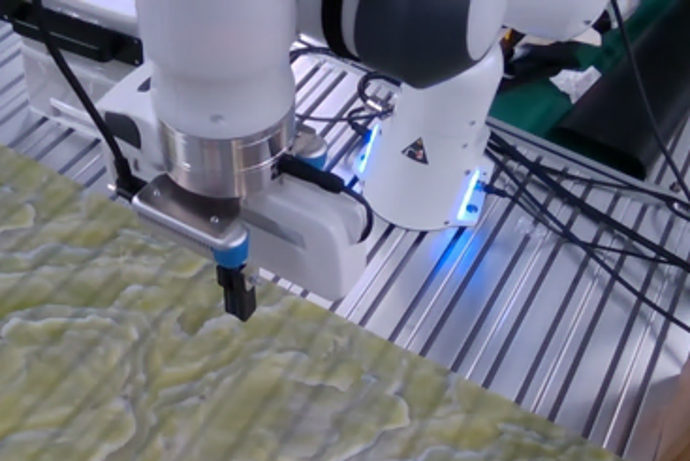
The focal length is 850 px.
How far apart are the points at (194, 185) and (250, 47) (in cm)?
10.4
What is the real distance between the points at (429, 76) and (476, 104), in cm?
54.0
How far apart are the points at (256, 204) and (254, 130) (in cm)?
6.4
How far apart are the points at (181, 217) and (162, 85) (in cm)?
13.6
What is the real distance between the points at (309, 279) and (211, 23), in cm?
19.1
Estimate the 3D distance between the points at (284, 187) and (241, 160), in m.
0.045
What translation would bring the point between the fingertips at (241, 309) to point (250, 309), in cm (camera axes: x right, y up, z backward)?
0.8, 0.0, 0.9
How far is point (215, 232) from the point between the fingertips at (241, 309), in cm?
10.7
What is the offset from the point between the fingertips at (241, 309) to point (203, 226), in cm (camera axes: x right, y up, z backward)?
-2.2, 5.5, 9.0
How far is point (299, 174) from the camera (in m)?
0.523
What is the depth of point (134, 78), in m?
0.554
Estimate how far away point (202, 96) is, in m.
0.468
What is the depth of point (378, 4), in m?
0.452
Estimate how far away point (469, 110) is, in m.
0.988
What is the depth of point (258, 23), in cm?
43.4
